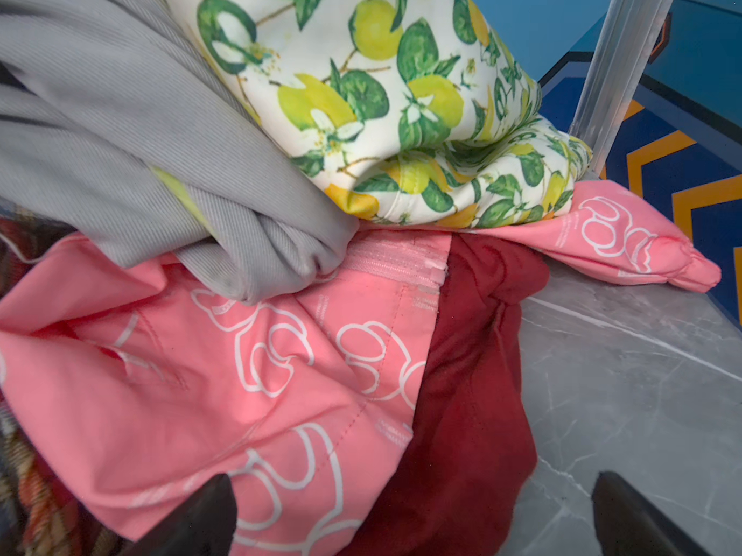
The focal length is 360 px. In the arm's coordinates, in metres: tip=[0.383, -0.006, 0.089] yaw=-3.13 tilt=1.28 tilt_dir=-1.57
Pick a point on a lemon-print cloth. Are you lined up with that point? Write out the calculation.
Lemon-print cloth: pixel (384, 83)
Going straight down, the gripper lands at: (405, 551)
Offset right in the picture ≈ -0.012 m
Offset up in the picture ≈ 0.113 m
Picture right, in the arm's axes = (cos(yaw), sin(yaw)) = (cos(-3.13), sin(-3.13)) = (-1.000, -0.012)
Picture up, in the arm's axes = (-sin(yaw), cos(yaw)) = (0.012, -1.000)
Move = offset right · picture right + offset up · picture up = -0.012 · (-1.000, -0.012) + 0.113 · (0.012, -1.000) = (0.013, -0.113) m
Target = tip + move = (0.383, -0.006) + (0.013, -0.113) = (0.396, -0.119) m
Distance to move = √(0.013² + (-0.113)²) = 0.114 m
Lined up (within 0.02 m)? 0.114 ≥ 0.02, so no
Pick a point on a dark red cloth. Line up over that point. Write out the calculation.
Dark red cloth: pixel (468, 418)
Going straight down, the gripper lands at: (405, 551)
Offset right in the picture ≈ 0.025 m
Offset up in the picture ≈ 0.042 m
Picture right, in the arm's axes = (cos(yaw), sin(yaw)) = (cos(-3.13), sin(-3.13)) = (-1.000, -0.012)
Picture up, in the arm's axes = (-sin(yaw), cos(yaw)) = (0.012, -1.000)
Move = offset right · picture right + offset up · picture up = 0.025 · (-1.000, -0.012) + 0.042 · (0.012, -1.000) = (-0.024, -0.042) m
Target = tip + move = (0.383, -0.006) + (-0.024, -0.042) = (0.359, -0.048) m
Distance to move = √((-0.024)² + (-0.042)²) = 0.048 m
Lined up before the move (within 0.02 m)? 0.048 ≥ 0.02, so no
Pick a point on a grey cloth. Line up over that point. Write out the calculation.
Grey cloth: pixel (76, 138)
Going straight down, the gripper lands at: (405, 551)
Offset right in the picture ≈ -0.117 m
Offset up in the picture ≈ 0.090 m
Picture right, in the arm's axes = (cos(yaw), sin(yaw)) = (cos(-3.13), sin(-3.13)) = (-1.000, -0.012)
Picture up, in the arm's axes = (-sin(yaw), cos(yaw)) = (0.012, -1.000)
Move = offset right · picture right + offset up · picture up = -0.117 · (-1.000, -0.012) + 0.090 · (0.012, -1.000) = (0.118, -0.089) m
Target = tip + move = (0.383, -0.006) + (0.118, -0.089) = (0.501, -0.095) m
Distance to move = √(0.118² + (-0.089)²) = 0.148 m
Lined up before the move (within 0.02 m)? 0.148 ≥ 0.02, so no
